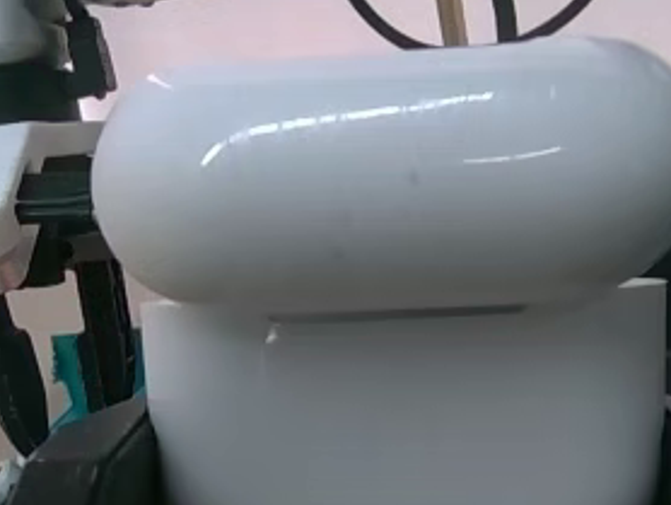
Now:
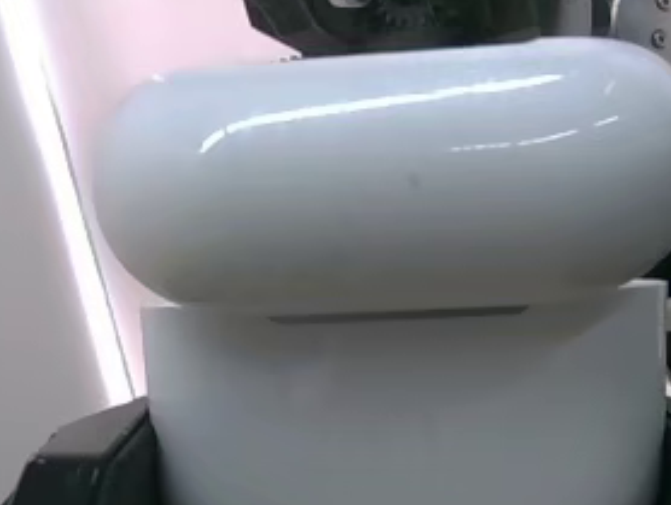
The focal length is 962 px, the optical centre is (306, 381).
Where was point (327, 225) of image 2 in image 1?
moved
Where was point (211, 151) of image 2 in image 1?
moved
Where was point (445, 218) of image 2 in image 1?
moved
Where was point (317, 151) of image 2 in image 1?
moved
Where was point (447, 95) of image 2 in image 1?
moved
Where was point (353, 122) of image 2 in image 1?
moved
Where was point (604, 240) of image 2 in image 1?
on the gripper
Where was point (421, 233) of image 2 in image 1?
moved
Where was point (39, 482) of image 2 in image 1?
on the gripper
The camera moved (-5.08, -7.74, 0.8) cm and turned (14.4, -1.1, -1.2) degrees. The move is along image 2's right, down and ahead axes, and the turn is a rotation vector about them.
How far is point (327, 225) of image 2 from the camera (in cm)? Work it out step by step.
Match in image 1: it moved, so can't triangulate
Depth: about 7.4 cm
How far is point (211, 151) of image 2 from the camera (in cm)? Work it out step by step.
Match in image 1: it moved, so can't triangulate
Depth: about 7.4 cm
